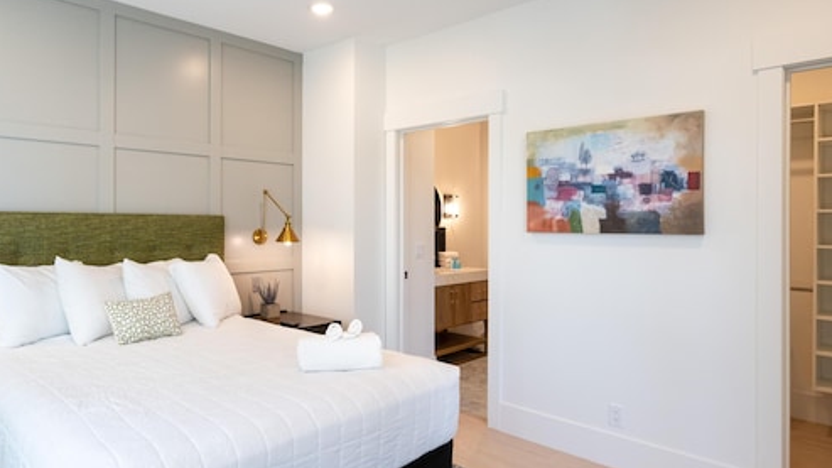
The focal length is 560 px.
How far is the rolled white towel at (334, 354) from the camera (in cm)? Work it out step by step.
Opposite edges: (296, 356), (382, 350)
True span ≈ 36.6 cm
Apparent span = √((382 − 296)² + (356 − 350)²) = 86 px
Distance = focal length × true span ÷ apparent span = 560 × 36.6 ÷ 86 = 238.3 cm
